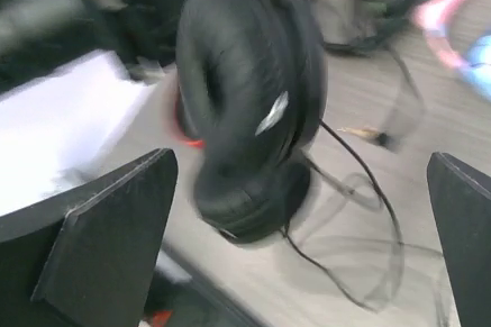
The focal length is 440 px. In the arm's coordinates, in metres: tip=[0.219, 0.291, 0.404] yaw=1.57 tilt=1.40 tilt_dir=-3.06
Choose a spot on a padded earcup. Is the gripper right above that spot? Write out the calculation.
Padded earcup: pixel (249, 210)
Spot straight below the gripper: (456, 289)
Gap right in the picture: about -0.054 m
Gap up in the picture: about 0.004 m
Picture right, in the arm's axes = (cos(yaw), sin(yaw)) = (cos(1.57), sin(1.57)) = (0.001, 1.000)
Picture up, in the arm's axes = (-sin(yaw), cos(yaw)) = (-1.000, 0.001)
Move = gap right * picture right + gap up * picture up = -0.054 * (0.001, 1.000) + 0.004 * (-1.000, 0.001) = (-0.004, -0.054) m
Target = tip + move = (0.219, 0.291) + (-0.004, -0.054) = (0.215, 0.237) m
Length of the move = sqrt((-0.004)^2 + (-0.054)^2) = 0.054 m
Lined up (within 0.02 m)? 0.054 >= 0.02, so no
